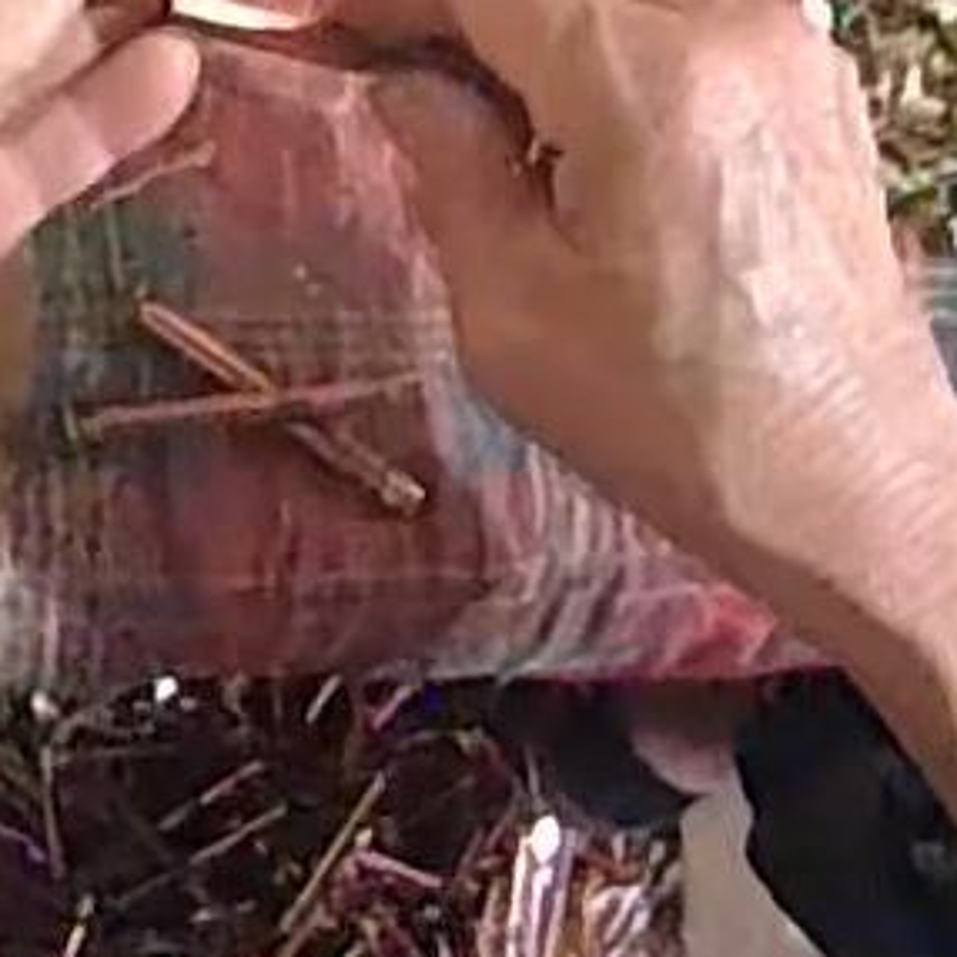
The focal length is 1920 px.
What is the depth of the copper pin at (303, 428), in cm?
40.5
